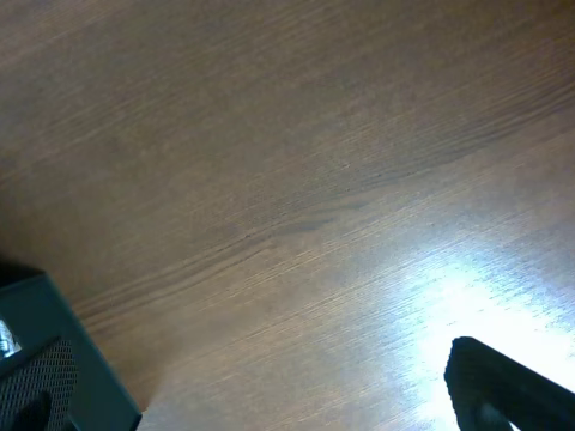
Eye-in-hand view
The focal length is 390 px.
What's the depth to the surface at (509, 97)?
39.5 cm.
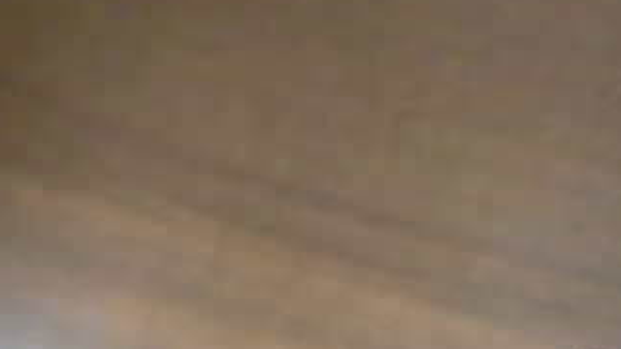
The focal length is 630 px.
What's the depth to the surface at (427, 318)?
36.1 cm.
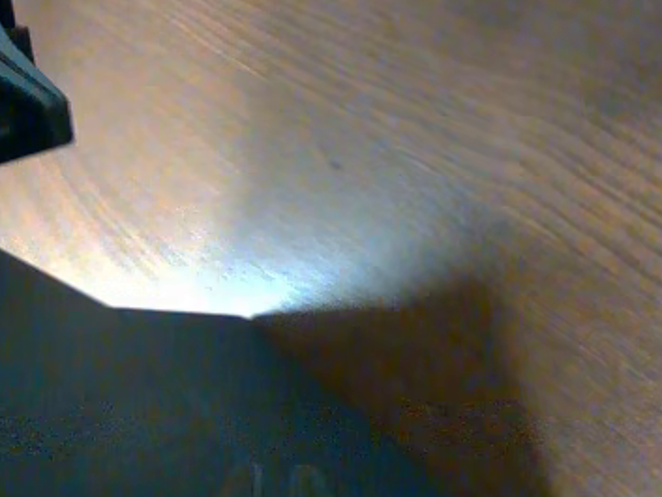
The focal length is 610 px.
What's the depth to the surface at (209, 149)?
37.9 cm.
